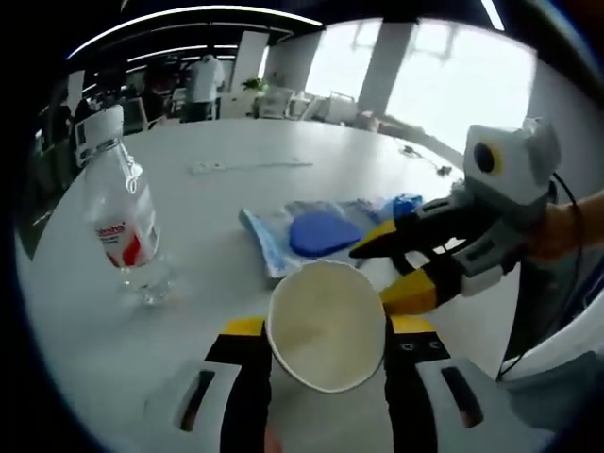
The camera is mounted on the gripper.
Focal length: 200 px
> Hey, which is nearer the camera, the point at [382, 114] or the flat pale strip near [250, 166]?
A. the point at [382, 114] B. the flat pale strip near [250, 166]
B
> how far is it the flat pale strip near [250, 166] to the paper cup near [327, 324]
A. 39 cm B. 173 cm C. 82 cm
A
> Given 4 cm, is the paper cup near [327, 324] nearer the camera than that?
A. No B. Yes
A
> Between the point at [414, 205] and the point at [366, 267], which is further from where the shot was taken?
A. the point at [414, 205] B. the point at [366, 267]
A
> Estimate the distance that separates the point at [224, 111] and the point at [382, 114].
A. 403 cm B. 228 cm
B
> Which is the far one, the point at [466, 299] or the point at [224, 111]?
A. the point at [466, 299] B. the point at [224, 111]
B
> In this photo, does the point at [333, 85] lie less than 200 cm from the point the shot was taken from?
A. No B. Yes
A
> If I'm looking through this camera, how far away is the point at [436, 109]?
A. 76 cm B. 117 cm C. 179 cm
C
